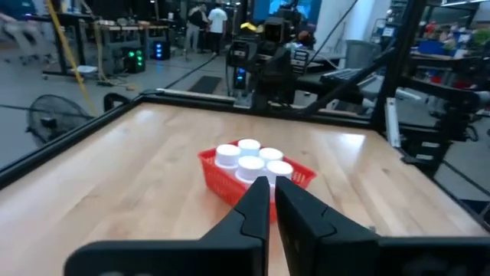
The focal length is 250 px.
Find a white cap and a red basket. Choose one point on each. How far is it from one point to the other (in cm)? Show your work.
White cap: at (279, 169), depth ≈ 34.3 cm
Red basket: at (228, 188), depth ≈ 35.1 cm
Offset in the image plane ≈ 7.7 cm
Depth offset = 35.1 - 34.3 = 0.8 cm
Total distance = √(offset in the image plane² + depth offset²) = √(7.7² + 0.8²) = 7.7 cm
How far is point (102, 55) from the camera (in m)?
3.67
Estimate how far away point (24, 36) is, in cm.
343.4
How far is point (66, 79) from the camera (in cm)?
348.7
